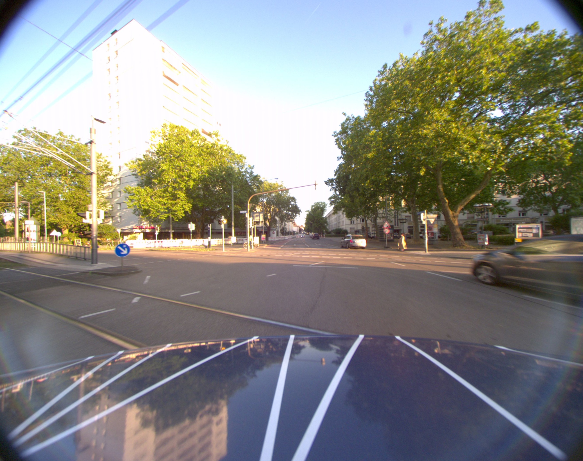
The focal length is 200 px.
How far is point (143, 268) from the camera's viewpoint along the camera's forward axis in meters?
10.6

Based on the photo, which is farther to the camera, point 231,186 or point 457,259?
point 231,186

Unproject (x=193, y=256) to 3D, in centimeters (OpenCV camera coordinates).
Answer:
(-796, 194, 1651)

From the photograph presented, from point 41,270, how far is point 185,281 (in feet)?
30.9

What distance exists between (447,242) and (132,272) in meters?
35.2

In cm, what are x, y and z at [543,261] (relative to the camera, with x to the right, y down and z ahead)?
(536, 61, 437)

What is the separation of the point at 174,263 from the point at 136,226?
1412 inches

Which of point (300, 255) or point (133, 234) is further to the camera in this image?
point (133, 234)

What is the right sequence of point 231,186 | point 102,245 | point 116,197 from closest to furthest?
1. point 231,186
2. point 102,245
3. point 116,197

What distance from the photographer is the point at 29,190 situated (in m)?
34.9

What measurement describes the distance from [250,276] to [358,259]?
295 inches

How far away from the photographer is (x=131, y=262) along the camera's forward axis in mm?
13539

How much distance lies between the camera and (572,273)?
3983 mm

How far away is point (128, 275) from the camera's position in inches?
325

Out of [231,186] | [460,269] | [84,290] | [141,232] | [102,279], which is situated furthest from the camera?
[141,232]

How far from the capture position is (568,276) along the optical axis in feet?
13.2

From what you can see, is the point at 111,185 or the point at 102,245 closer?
the point at 102,245

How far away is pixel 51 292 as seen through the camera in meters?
6.33

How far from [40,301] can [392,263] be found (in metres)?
13.2

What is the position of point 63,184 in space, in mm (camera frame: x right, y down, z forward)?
(-46336, -9733, 41494)

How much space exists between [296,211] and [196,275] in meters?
49.3

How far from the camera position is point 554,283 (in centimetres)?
423

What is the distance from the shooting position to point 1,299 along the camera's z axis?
5779 millimetres
